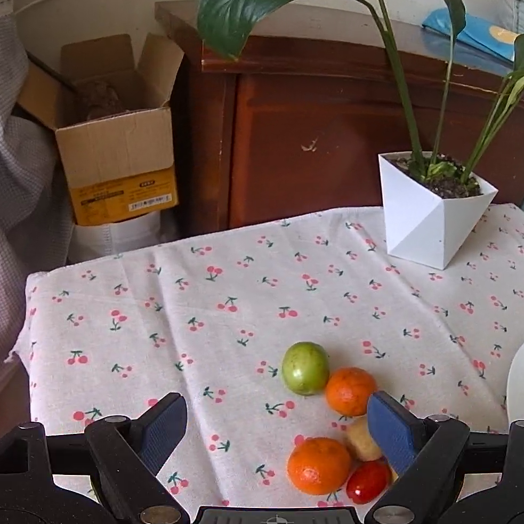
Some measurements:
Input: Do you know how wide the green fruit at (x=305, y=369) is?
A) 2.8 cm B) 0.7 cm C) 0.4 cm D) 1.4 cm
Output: A
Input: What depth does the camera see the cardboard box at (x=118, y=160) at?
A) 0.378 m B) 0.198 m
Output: A
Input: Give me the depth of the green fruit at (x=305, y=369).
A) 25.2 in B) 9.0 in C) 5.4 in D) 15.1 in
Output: B
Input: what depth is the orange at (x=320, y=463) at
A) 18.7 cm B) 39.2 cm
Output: A
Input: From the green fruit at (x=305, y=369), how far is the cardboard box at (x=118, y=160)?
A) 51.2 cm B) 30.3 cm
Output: B
